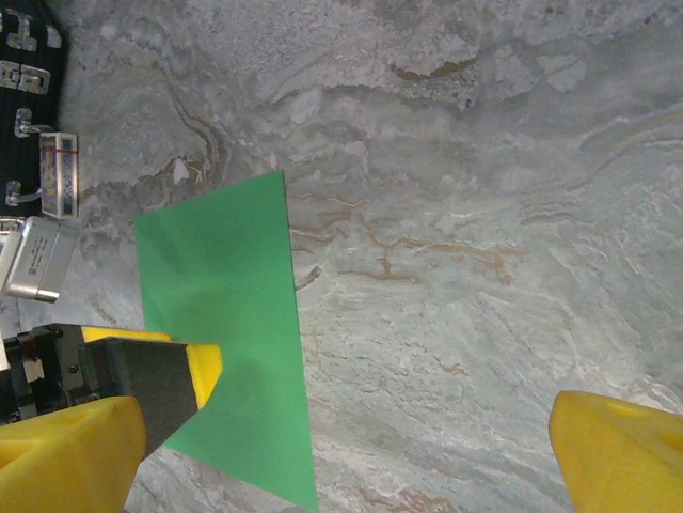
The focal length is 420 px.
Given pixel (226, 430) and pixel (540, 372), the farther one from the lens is pixel (226, 430).
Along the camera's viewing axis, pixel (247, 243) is 26.1 cm out.
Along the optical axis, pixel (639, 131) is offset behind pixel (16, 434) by 5.6 cm.
